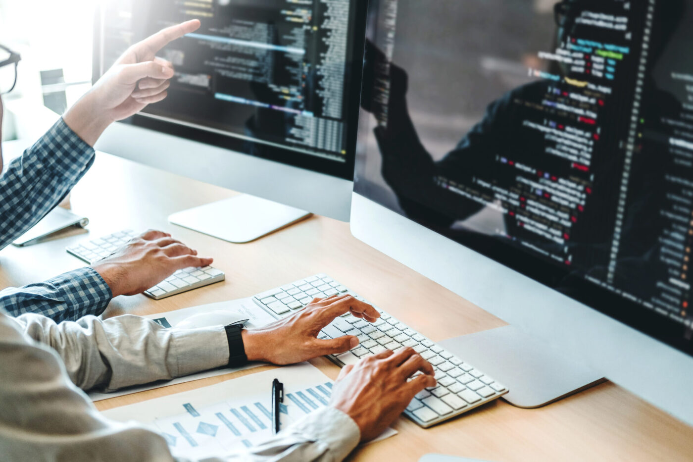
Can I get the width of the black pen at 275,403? 1.1 cm
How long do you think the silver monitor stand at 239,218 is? 19.1 cm
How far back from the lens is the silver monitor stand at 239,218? 124.4 cm
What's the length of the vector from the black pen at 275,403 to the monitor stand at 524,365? 24.8 cm
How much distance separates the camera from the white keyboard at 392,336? 91.1 cm
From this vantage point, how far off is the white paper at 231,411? 81.2 cm
